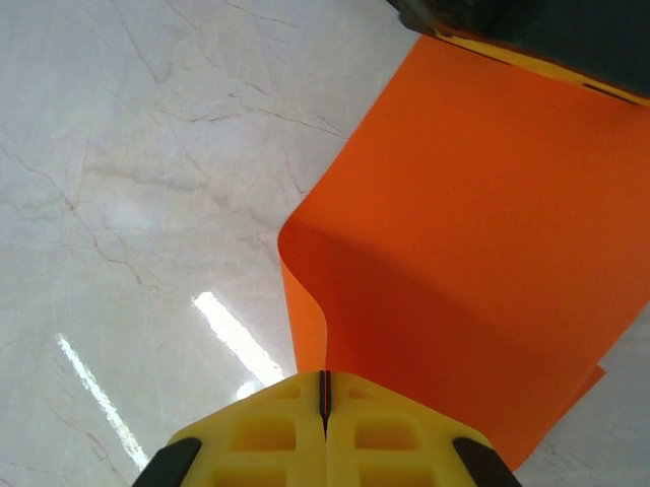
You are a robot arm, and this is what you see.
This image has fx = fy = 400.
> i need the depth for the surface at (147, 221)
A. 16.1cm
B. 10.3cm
A
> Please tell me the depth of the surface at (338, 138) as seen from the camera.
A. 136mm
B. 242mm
A
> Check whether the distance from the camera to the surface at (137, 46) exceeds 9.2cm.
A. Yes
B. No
A
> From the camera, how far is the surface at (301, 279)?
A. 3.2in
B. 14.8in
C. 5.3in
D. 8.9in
C
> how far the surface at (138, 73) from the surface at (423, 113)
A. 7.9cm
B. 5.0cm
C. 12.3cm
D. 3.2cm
C
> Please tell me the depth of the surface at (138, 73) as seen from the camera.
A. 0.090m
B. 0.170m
B
